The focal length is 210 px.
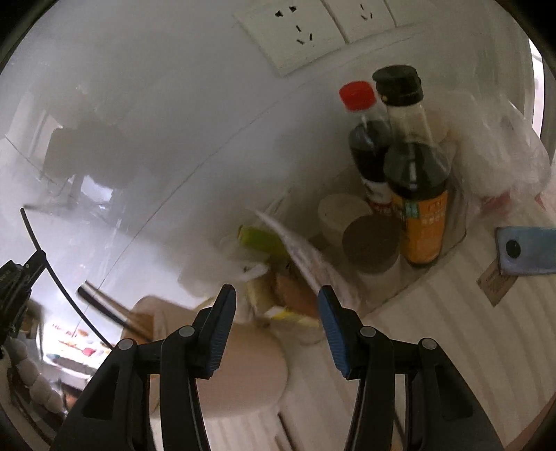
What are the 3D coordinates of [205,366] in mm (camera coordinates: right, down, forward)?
(-25, 47, 62)

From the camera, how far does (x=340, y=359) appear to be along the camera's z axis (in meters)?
0.071

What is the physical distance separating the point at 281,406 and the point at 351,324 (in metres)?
0.223

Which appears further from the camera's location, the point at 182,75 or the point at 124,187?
the point at 124,187

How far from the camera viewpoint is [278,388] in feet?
0.715

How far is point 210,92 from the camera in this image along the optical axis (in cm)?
17.0

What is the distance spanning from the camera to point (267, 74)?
172mm

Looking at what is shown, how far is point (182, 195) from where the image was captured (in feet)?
0.756

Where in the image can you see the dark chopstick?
(104, 305)

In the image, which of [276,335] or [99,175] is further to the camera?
[276,335]

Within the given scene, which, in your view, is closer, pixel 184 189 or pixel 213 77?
pixel 213 77

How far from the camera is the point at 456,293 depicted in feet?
0.555

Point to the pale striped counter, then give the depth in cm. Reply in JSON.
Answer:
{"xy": [434, 312], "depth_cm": 17.5}

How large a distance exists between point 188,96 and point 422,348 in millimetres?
255

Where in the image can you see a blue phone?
(525, 250)

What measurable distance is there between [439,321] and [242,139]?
29.3cm

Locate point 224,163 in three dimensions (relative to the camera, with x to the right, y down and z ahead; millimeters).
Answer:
(-57, -79, 224)

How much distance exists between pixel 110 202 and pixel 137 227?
0.162ft

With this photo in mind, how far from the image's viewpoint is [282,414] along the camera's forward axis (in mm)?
200

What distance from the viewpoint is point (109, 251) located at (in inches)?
9.52
